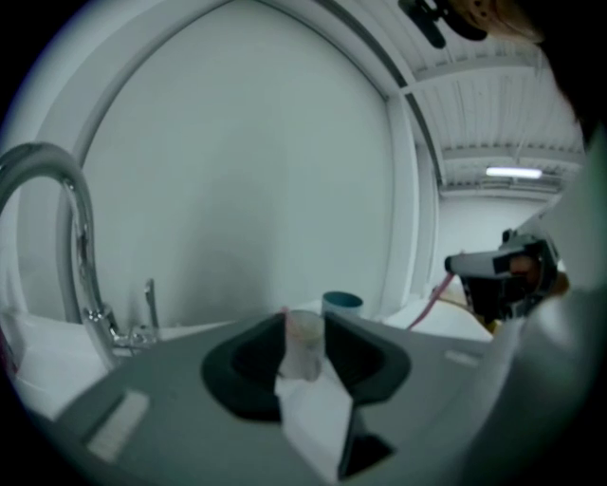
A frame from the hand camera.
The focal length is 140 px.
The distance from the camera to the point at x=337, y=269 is 610 mm.
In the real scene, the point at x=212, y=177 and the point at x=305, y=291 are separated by 459 mm, point to point.
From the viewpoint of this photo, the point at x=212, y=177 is 297 mm away.
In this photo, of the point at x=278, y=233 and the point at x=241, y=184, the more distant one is the point at x=278, y=233.
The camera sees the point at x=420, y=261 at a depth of 1568 mm.
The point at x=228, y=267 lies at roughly 338 mm from the camera.
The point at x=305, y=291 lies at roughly 504 mm from the camera.
